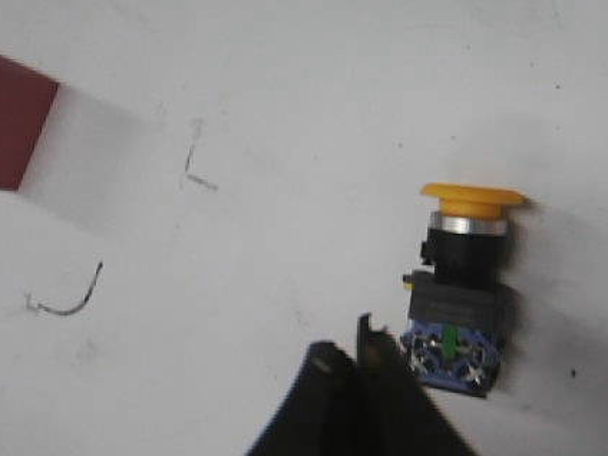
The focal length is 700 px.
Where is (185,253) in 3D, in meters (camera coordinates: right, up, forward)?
(-0.053, -0.011, 0.324)

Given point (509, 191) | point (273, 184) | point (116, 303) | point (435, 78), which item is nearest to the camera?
point (509, 191)

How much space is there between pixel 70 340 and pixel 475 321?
195 mm

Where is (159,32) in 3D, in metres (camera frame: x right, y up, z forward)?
(-0.067, 0.091, 0.331)

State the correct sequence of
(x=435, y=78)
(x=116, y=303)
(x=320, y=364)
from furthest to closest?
(x=116, y=303) → (x=435, y=78) → (x=320, y=364)

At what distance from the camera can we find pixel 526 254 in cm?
27.3

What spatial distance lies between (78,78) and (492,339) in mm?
229

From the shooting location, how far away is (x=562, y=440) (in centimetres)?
26.8

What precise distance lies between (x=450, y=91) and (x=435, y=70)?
11 mm

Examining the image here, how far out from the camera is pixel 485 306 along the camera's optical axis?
0.25 m

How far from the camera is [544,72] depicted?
0.27m

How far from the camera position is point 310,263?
0.996 ft

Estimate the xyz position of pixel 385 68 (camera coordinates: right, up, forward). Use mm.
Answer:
(34, 67, 293)

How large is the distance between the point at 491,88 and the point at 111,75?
178 mm

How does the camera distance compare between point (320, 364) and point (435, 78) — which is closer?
point (320, 364)

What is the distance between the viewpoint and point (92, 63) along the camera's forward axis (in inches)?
13.52

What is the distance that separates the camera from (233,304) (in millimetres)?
316

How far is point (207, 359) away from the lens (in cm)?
32.0

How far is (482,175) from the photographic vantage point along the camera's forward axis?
0.28 m

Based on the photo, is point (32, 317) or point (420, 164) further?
point (32, 317)

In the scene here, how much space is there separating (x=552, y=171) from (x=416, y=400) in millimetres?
201

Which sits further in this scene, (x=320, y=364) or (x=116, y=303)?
(x=116, y=303)

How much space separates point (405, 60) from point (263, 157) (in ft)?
0.24
